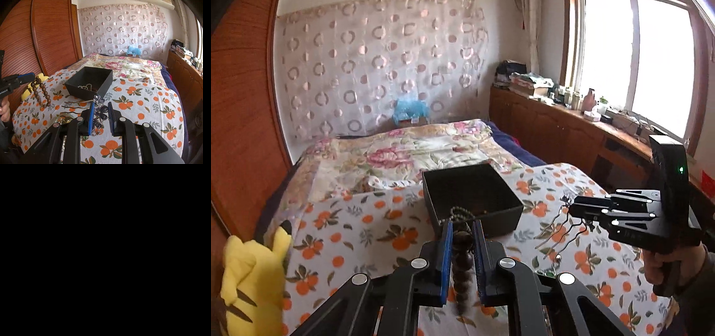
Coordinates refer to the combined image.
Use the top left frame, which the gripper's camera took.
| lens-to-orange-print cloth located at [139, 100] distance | 22.7 centimeters |
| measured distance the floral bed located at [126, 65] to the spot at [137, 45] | 105.7 centimeters |
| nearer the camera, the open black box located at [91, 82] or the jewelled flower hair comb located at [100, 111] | The jewelled flower hair comb |
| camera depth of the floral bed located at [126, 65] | 107.9 centimeters |
